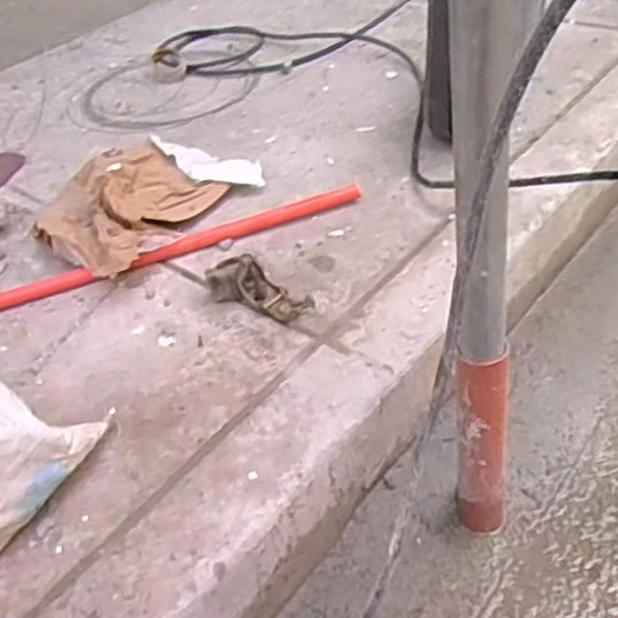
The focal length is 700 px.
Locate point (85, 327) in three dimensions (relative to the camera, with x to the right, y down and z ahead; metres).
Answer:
(-0.323, 0.027, 1.007)

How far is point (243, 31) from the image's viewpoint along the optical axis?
177.5cm

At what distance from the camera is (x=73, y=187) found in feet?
4.003

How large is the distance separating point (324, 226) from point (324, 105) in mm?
426

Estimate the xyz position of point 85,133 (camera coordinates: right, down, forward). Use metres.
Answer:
(-0.464, -0.364, 1.456)

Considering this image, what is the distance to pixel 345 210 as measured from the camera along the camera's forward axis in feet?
3.860

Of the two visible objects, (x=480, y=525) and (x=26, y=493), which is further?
(x=480, y=525)

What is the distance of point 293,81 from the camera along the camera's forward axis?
154.6 cm

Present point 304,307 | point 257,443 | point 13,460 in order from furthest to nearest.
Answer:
point 304,307 > point 257,443 > point 13,460

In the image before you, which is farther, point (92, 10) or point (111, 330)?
point (92, 10)

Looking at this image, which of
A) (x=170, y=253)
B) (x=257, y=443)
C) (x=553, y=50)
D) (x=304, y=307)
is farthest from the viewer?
(x=553, y=50)

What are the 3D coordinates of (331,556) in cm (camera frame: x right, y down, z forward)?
(2.9, 32.1, 90.3)

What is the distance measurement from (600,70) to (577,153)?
1.069ft

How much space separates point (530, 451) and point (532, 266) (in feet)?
1.038

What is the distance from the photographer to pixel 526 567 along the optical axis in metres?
0.862

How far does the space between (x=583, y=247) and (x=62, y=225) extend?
921 millimetres

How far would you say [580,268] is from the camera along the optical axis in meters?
1.269

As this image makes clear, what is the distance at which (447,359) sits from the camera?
45.1 cm

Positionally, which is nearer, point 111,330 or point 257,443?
point 257,443

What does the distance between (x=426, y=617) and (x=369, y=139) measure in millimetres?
853

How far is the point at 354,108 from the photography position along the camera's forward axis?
1.428 metres

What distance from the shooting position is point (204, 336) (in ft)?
3.198

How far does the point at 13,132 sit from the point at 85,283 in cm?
58.7
